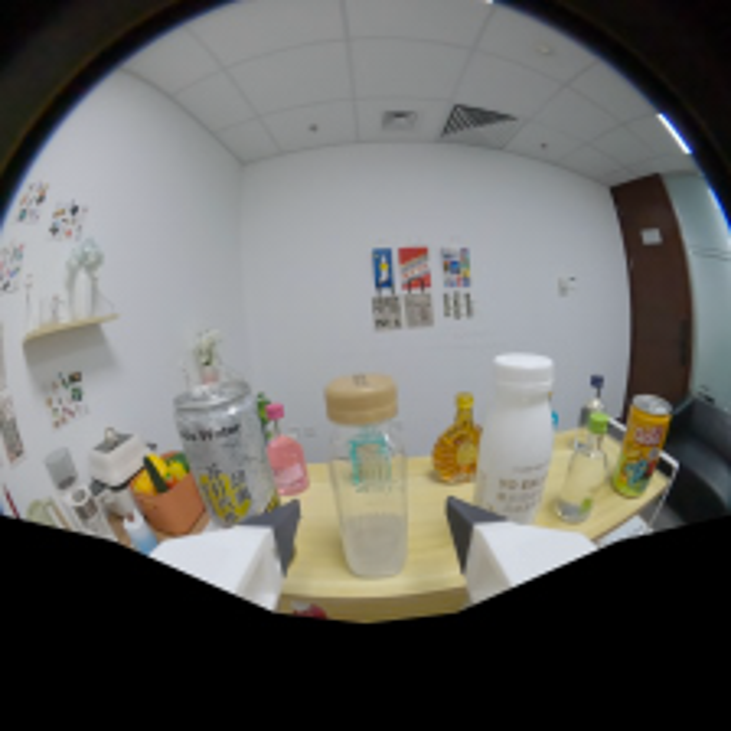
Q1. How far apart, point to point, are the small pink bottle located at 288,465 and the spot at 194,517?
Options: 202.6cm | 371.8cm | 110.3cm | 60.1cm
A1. 60.1cm

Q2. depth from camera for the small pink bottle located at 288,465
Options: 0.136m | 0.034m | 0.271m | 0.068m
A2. 0.271m

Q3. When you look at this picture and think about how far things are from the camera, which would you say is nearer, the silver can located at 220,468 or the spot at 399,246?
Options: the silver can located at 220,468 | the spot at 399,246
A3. the silver can located at 220,468

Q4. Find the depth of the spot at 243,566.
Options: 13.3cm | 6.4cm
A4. 6.4cm

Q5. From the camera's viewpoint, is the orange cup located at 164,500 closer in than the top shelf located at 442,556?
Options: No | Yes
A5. No

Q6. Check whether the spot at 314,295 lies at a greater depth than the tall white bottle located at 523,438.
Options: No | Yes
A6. Yes

